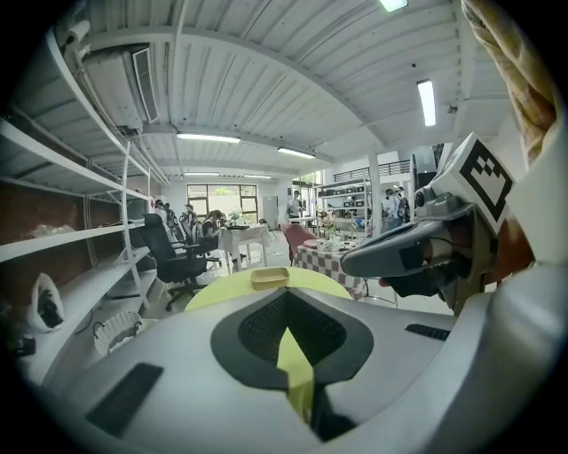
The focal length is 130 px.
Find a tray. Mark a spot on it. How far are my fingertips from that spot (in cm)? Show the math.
Where the fingertips would meet: at (293, 285), depth: about 11.0 cm
Tray: at (272, 275), depth: about 62.1 cm
Ahead = object depth - fingertip depth = 62.1 - 11.0 = 51.1 cm
Right of the fingertips: about -6.4 cm
Down from the fingertips: about 19.4 cm
Total distance = sqrt(ahead^2 + right^2 + down^2) = sqrt(51.1^2 + (-6.4)^2 + 19.4^2) = 55.0 cm
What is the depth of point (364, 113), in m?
1.995
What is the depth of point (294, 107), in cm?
206.1
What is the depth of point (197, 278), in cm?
197.4
